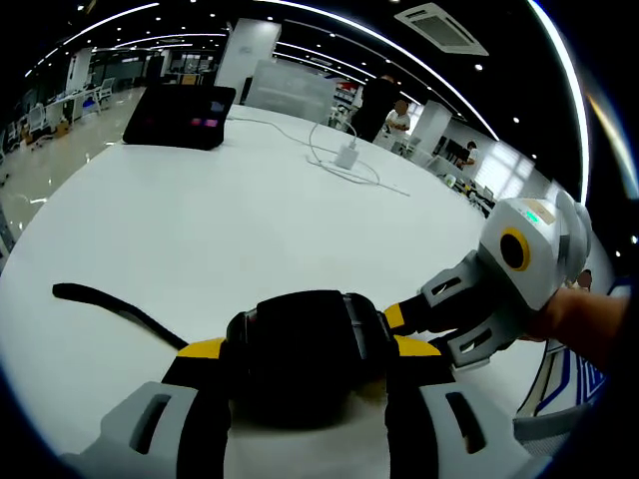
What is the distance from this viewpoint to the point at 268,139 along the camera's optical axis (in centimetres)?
48.7

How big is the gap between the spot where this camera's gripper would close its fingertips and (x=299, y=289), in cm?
7.9

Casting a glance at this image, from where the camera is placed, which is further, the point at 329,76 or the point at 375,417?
the point at 329,76

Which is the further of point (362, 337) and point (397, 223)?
point (397, 223)

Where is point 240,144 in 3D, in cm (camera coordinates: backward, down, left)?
(-40.6, -21.6, 16.1)

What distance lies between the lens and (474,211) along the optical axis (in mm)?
976

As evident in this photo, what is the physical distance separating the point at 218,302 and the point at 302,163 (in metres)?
0.35

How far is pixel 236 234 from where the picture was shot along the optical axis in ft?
0.70

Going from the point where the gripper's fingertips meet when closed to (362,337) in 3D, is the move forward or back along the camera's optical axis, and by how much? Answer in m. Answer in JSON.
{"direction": "back", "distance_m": 0.033}

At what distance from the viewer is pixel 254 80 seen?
768mm

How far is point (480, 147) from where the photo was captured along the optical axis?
13.491 feet

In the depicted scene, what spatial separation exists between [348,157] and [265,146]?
197 mm

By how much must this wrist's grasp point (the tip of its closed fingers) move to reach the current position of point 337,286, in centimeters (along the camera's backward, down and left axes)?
(-9.5, -1.5, -2.0)

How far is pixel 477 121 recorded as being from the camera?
12.260 ft

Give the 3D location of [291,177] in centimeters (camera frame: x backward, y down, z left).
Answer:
(-35.9, -11.7, 4.1)

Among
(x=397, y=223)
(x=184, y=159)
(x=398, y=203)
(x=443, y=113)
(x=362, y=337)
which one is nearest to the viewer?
(x=362, y=337)

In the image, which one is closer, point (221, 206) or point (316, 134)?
point (221, 206)

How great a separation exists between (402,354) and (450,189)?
1.36 metres

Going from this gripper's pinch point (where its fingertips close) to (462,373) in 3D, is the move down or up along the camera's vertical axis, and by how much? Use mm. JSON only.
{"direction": "down", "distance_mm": 94}

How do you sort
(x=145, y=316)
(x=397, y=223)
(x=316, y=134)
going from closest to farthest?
(x=145, y=316) < (x=397, y=223) < (x=316, y=134)

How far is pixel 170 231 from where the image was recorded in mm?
182

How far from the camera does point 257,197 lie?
0.28 m

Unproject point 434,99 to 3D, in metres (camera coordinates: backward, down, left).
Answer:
(-4.260, -4.104, -3.428)

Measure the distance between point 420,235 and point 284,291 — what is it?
0.31 metres

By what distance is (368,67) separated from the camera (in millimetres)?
4231

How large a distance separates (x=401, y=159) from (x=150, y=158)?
1.16 m

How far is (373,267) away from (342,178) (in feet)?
0.84
